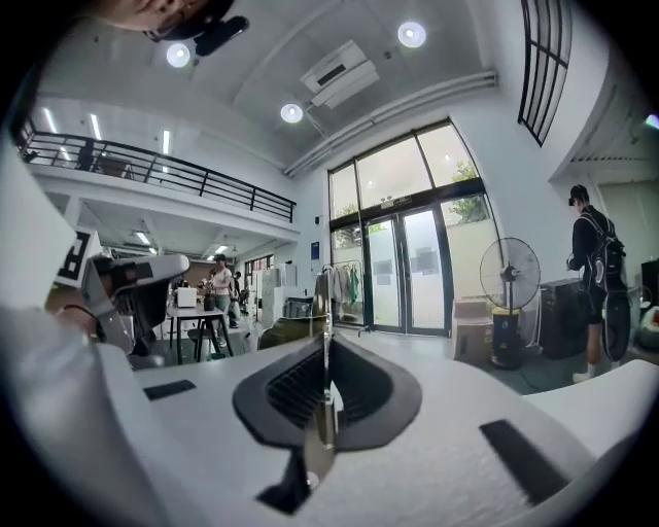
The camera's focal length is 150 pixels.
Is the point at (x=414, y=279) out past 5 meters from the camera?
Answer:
nope
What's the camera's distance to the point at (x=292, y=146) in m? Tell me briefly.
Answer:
Somewhere near 4.62 meters.
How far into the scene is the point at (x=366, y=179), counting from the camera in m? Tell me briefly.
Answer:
Looks like 3.55 meters.
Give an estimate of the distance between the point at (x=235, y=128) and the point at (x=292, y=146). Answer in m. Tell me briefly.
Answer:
Looks like 2.00 meters.
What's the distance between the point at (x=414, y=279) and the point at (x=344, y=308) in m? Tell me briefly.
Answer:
1.81 meters or so.
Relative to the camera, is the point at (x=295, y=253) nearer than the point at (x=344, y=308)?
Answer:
nope
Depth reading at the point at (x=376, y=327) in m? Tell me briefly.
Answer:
Looks like 3.01 meters.
